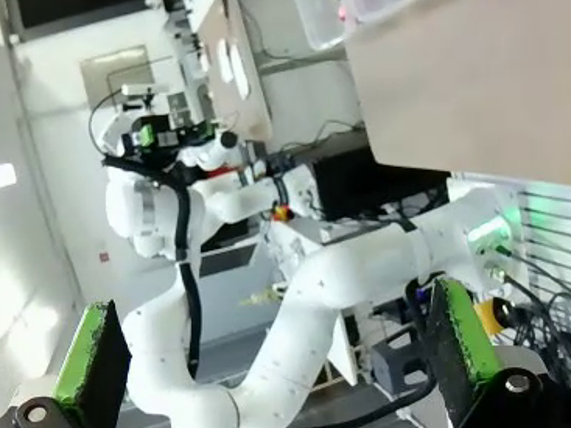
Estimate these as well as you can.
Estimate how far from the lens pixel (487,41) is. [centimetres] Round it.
68cm
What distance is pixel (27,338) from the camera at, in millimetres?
3503mm
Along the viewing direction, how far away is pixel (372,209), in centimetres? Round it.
220cm
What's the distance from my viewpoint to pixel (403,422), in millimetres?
4155mm
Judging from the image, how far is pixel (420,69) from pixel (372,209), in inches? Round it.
53in
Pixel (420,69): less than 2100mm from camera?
yep
